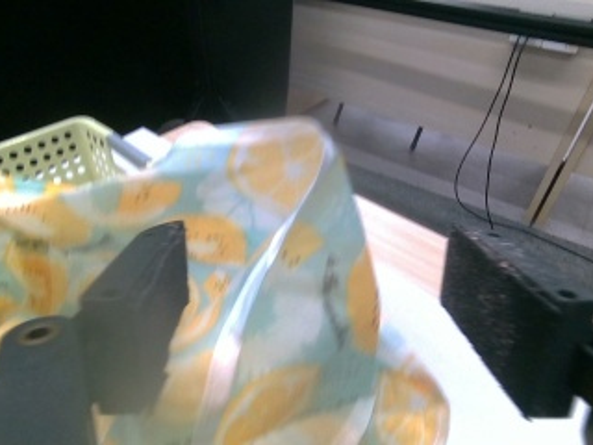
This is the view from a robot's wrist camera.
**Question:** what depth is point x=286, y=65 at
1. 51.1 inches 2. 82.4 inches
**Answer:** 1

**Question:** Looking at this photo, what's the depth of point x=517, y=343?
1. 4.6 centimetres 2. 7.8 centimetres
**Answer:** 2

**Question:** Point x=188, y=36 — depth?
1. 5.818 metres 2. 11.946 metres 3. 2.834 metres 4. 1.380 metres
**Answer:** 4

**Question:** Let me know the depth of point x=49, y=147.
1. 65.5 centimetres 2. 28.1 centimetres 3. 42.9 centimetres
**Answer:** 3

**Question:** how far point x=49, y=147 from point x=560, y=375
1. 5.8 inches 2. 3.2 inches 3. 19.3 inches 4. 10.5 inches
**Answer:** 3

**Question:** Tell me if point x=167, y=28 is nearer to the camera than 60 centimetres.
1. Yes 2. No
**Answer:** 2

